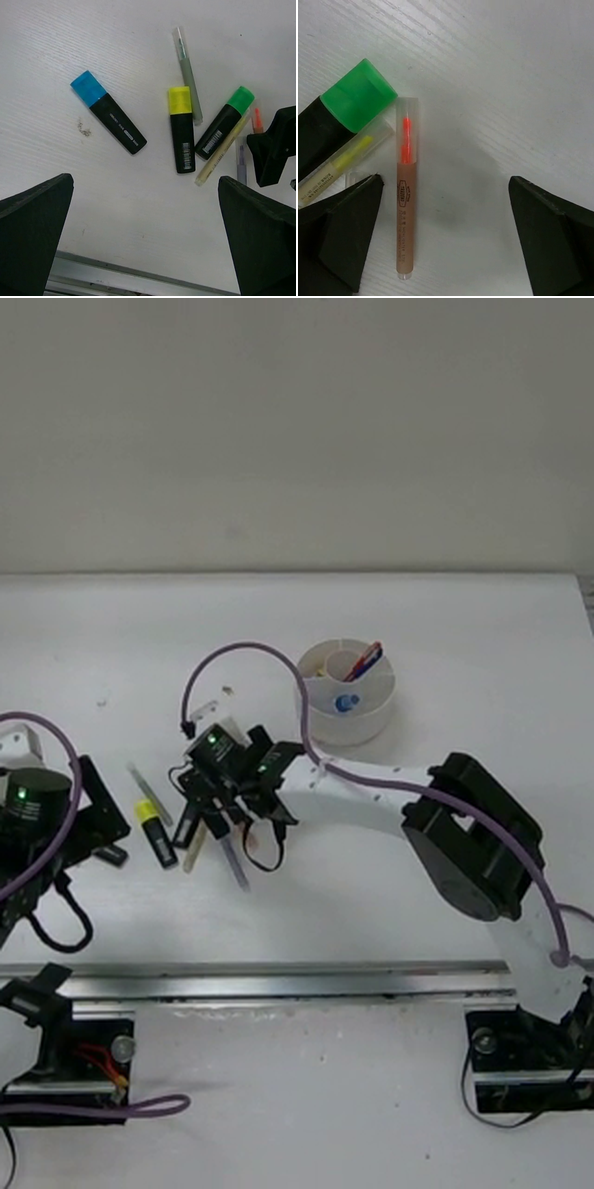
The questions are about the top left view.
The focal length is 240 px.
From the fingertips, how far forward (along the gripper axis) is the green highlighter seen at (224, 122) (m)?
0.140
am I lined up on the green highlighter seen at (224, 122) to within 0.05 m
No
